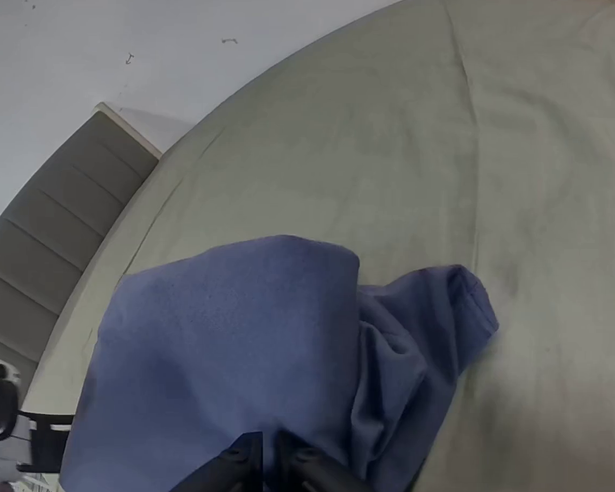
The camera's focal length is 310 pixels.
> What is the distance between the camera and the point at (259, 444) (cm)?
8.2 cm
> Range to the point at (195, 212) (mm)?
374 mm
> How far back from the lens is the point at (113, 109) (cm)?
107.8 cm
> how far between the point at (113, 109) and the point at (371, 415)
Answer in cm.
146.0 cm
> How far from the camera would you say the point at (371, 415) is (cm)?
9.3 cm
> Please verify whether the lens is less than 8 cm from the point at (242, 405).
nope
